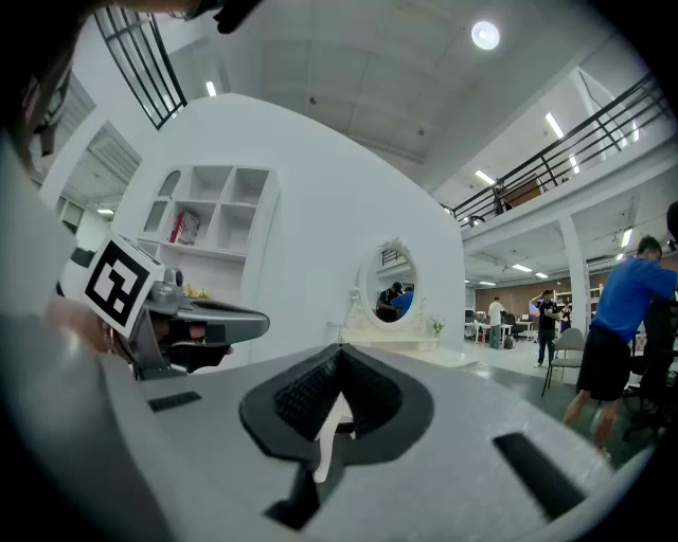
How distant is the table located at column 409, row 341 from point column 210, row 331 (mm)? No need to be exact. Tell me briefly.
Just about 1177 millimeters.
point column 225, row 272 vs point column 473, row 151, which is further away
Tell me briefly.
Looks like point column 473, row 151.
Which one is more distant from the lens: the table located at column 409, row 341 or point column 323, row 165? Answer in a sentence.
Point column 323, row 165 is further.
What's the distance to point column 207, row 251 from the camera position (mm)? No need to be exact. Answer in a sentence.
I'd say 794 millimeters.
How far apart, point to point, are point column 338, row 212 and point column 207, row 251 (mm)? No need to be exact. Tell me briefly.
972 millimeters
